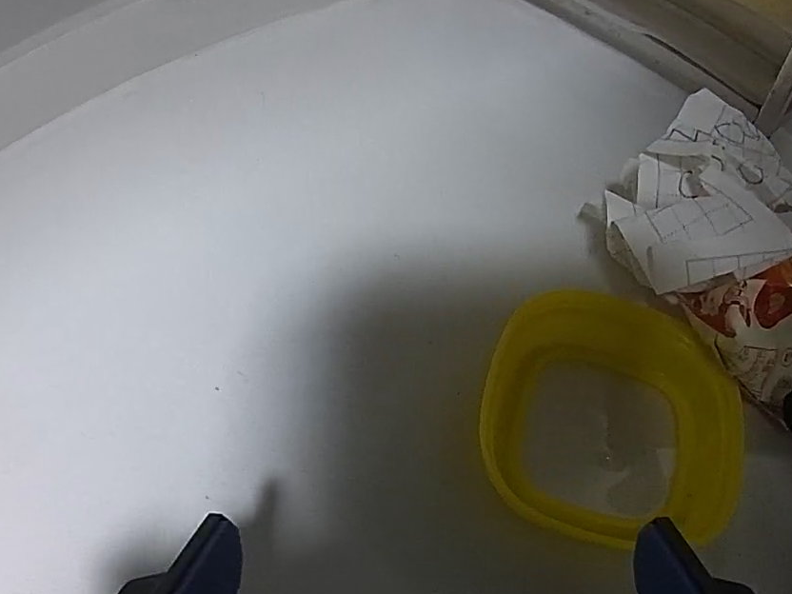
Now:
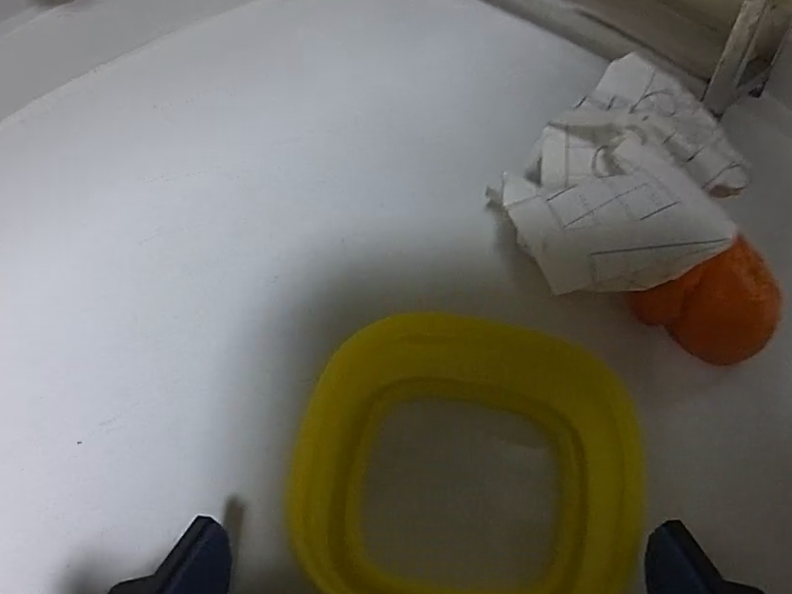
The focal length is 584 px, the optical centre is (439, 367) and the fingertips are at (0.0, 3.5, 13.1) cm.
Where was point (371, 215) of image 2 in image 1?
[465, 220]
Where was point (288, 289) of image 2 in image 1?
[370, 287]
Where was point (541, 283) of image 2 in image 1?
[637, 284]
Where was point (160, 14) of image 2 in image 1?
[259, 7]
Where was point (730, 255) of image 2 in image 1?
[784, 263]
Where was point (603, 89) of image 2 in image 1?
[684, 120]
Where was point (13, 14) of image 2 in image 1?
out of view
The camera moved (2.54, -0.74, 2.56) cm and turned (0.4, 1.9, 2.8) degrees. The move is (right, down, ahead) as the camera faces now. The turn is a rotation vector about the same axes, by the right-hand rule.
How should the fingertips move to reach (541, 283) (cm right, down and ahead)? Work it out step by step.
Same point in image 1: (637, 284)
Lens distortion: too large to triangulate
Estimated depth ≈ 16.6 cm
Right of the camera = (x - centre x) * depth / focal length = (541 - 439) * 16.6 / 584 = 2.9 cm
Down from the camera = (y - centre y) * depth / focal length = (283 - 367) * 16.6 / 584 = -2.4 cm
Offset = (right, down, depth) - fingertips = (2.9, -2.4, 16.6) - (0.0, 3.5, 13.1) = (2.9, -5.9, 3.5) cm
If I closed now, would that point be between the fingertips? no
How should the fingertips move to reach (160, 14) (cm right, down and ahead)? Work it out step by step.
Same point in image 1: (259, 7)
Lens distortion: too large to triangulate
Estimated depth ≈ 22.0 cm
Right of the camera ≈ -13.5 cm
Down from the camera ≈ -17.0 cm
Offset = (right, down, depth) - fingertips = (-13.5, -17.0, 22.0) - (0.0, 3.5, 13.1) = (-13.5, -20.5, 8.9) cm
If I closed now, would that point be between the fingertips? no
